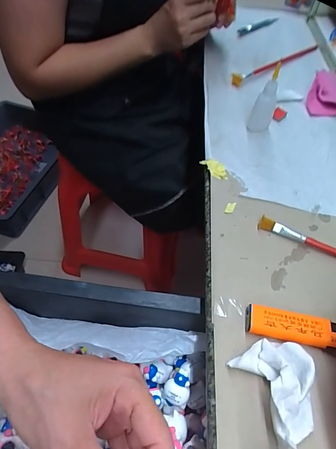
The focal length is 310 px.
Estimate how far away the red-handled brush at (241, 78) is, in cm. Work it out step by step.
Edges: (232, 85), (317, 44)
Actual span across the view ≈ 17.1 cm
Span in pixels = √((317 - 232)² + (85 - 44)²) = 94 px
Distance from the camera = focal length · actual span / span in pixels = 310 · 17.1 / 94 = 56.4 cm
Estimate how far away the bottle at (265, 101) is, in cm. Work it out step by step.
Edges: (280, 62), (248, 131)
Actual span across the view ≈ 10.1 cm
Span in pixels = √((280 - 248)² + (131 - 62)²) = 76 px
Distance from the camera = focal length · actual span / span in pixels = 310 · 10.1 / 76 = 41.2 cm
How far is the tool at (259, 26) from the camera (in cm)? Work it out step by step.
Edges: (237, 34), (277, 17)
Actual span across the view ≈ 9.6 cm
Span in pixels = √((277 - 237)² + (34 - 17)²) = 43 px
Distance from the camera = focal length · actual span / span in pixels = 310 · 9.6 / 43 = 69.2 cm
